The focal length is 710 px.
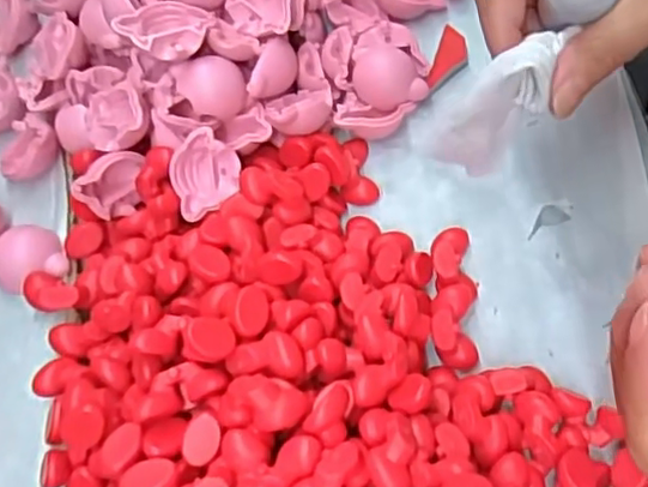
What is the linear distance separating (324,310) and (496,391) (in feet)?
0.229

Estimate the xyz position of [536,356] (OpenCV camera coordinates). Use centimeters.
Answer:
(8.2, 4.3, 27.2)

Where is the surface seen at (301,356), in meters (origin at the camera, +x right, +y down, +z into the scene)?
(-0.005, 0.038, 0.259)

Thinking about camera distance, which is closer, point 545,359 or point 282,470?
point 282,470

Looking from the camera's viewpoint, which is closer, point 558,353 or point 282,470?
point 282,470

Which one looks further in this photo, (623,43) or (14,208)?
(14,208)

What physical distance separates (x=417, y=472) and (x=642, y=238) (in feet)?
0.415

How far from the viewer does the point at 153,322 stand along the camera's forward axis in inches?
10.90

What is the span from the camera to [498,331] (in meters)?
0.280

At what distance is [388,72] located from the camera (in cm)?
31.5

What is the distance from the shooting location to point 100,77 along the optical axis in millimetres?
338

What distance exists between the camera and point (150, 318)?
277 millimetres

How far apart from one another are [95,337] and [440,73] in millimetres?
179

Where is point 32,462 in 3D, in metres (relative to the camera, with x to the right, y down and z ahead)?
(-0.105, 0.079, 0.309)

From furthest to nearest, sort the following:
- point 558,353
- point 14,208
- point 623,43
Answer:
point 14,208 > point 558,353 > point 623,43

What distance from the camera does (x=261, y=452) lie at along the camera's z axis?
0.246 metres

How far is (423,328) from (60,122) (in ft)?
0.623

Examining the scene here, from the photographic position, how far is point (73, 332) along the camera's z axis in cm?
31.3

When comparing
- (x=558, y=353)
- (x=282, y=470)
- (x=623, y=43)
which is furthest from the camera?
(x=558, y=353)

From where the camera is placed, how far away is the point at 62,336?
31.4cm

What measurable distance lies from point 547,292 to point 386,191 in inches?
3.25

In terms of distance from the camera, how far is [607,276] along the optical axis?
270 millimetres

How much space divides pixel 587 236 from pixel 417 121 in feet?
0.304
